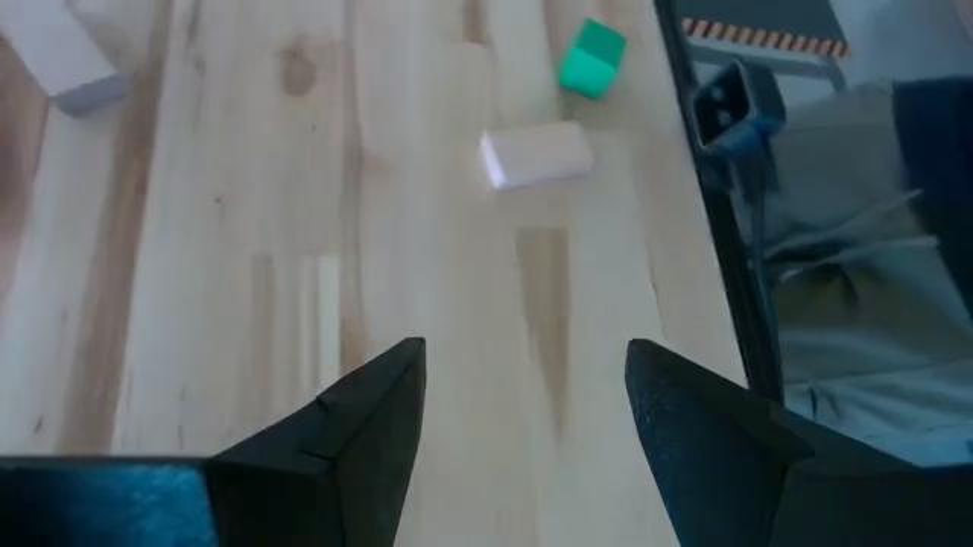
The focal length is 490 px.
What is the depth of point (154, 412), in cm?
20.1
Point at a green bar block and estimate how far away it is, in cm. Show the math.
Position in the image: (593, 60)
Edges: (570, 49), (617, 71)
Apparent size = sqrt((617 - 570)**2 + (71 - 49)**2) = 52 px
Actual size ~ 3.1 cm
Depth = focal length * actual size / apparent size = 490 * 3.1 / 52 = 29.2 cm
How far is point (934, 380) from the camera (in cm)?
31.5
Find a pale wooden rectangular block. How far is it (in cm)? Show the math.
Position in the image: (535, 154)
Edges: (532, 126), (541, 182)
Apparent size = sqrt((541 - 532)**2 + (182 - 126)**2) = 57 px
Actual size ~ 3.4 cm
Depth = focal length * actual size / apparent size = 490 * 3.4 / 57 = 29.2 cm
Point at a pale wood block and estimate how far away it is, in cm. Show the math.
Position in the image: (76, 75)
Edges: (32, 73), (84, 29)
Apparent size = sqrt((84 - 32)**2 + (73 - 29)**2) = 68 px
Actual size ~ 3.1 cm
Depth = focal length * actual size / apparent size = 490 * 3.1 / 68 = 22.3 cm
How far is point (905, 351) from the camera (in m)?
0.315
